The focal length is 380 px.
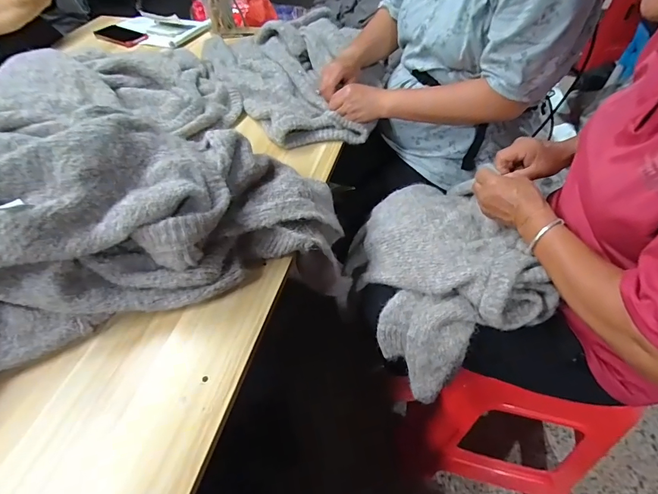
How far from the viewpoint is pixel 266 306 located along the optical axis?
1.685ft

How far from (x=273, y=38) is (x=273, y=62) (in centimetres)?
11.5

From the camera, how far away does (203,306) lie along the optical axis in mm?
513

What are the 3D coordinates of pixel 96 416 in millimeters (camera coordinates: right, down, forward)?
(-253, 184, 418)

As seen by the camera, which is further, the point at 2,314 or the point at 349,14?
the point at 349,14

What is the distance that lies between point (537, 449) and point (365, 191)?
974 mm

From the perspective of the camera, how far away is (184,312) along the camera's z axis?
1.659 ft

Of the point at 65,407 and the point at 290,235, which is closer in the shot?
the point at 65,407

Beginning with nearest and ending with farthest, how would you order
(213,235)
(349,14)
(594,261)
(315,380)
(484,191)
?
(594,261) → (213,235) → (484,191) → (315,380) → (349,14)

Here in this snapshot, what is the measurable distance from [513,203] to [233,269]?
39.5cm

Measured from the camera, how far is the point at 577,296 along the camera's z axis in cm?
43.7

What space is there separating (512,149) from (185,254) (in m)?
0.505

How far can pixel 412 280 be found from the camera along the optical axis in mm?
591

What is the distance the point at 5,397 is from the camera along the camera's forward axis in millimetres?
444

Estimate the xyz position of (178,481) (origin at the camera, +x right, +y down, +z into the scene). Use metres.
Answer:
(-0.147, 0.229, 0.375)

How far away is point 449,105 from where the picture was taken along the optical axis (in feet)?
2.343

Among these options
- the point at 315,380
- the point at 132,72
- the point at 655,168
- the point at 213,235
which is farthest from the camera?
the point at 315,380

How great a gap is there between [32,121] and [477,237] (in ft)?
2.600

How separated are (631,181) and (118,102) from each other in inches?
32.53

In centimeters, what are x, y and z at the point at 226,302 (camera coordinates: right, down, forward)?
(-13.9, 7.5, 52.1)

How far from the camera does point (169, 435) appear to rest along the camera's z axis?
40.2 centimetres

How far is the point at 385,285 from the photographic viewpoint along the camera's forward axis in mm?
634

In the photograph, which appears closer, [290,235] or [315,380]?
[290,235]
